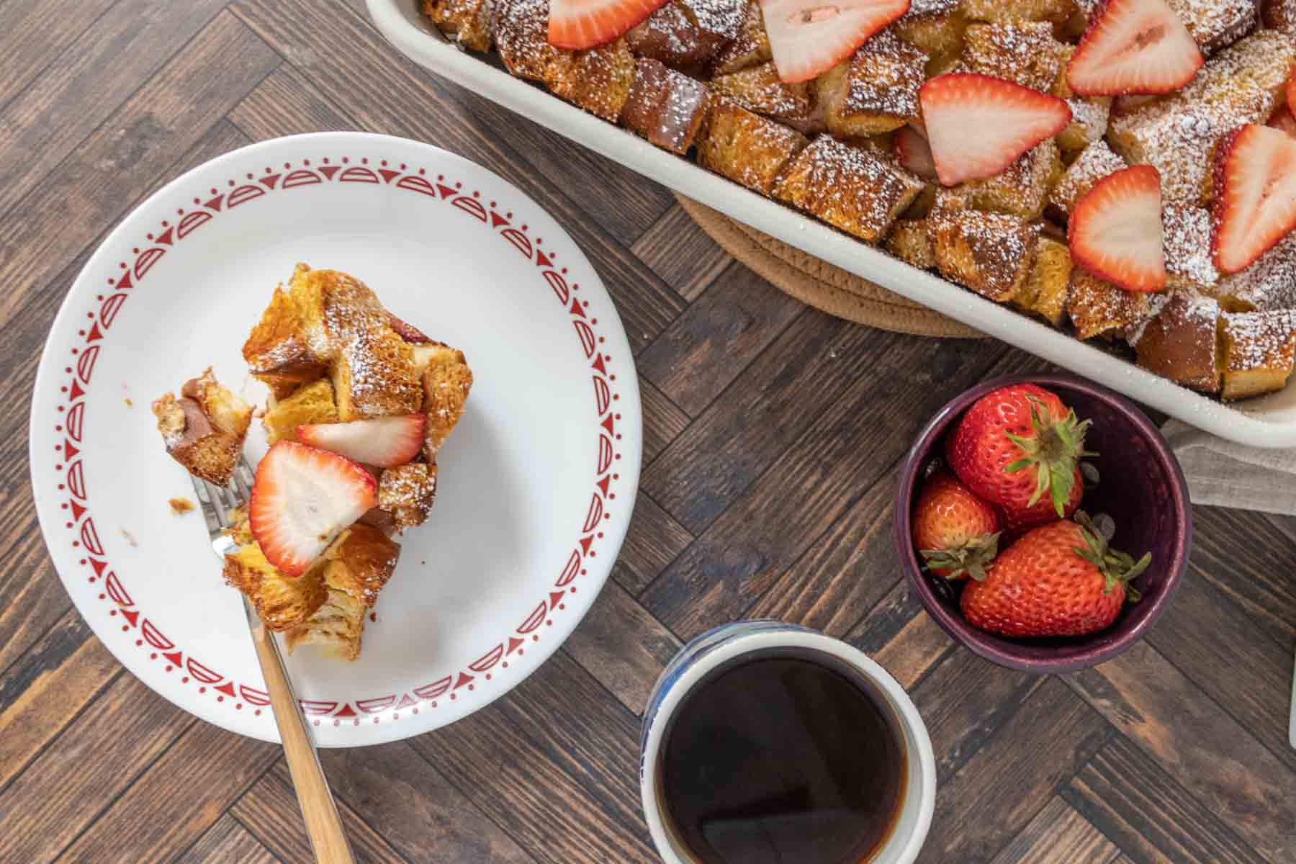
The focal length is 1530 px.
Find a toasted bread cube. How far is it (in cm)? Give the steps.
Pixel: (848, 186)
Opposite edges: (784, 171), (911, 201)
Apparent span = √((911 − 784)² + (201 − 171)²) = 130 px
True span ≈ 4.2 cm
Depth = focal length × true span / apparent span = 1530 × 4.2 / 130 = 49.4 cm
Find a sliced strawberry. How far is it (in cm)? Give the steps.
Pixel: (985, 123)
Opposite edges: (927, 129), (1069, 113)
Apparent span = √((1069 − 927)² + (129 − 113)²) = 143 px
True span ≈ 4.6 cm
Depth = focal length × true span / apparent span = 1530 × 4.6 / 143 = 49.2 cm
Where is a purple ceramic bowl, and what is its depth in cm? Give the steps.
Pixel: (1116, 494)
Opposite edges: (939, 623), (1168, 450)
Apparent span = √((1168 − 939)² + (623 − 450)²) = 287 px
True span ≈ 9.8 cm
Depth = focal length × true span / apparent span = 1530 × 9.8 / 287 = 52.2 cm
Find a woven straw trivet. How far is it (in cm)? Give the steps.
Pixel: (823, 280)
Opposite edges: (675, 197), (984, 337)
Apparent span = √((984 − 675)² + (337 − 197)²) = 339 px
True span ≈ 12.1 cm
Depth = focal length × true span / apparent span = 1530 × 12.1 / 339 = 54.6 cm
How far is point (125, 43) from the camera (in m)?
0.585
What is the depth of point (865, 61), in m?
0.489
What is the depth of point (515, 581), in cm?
56.4
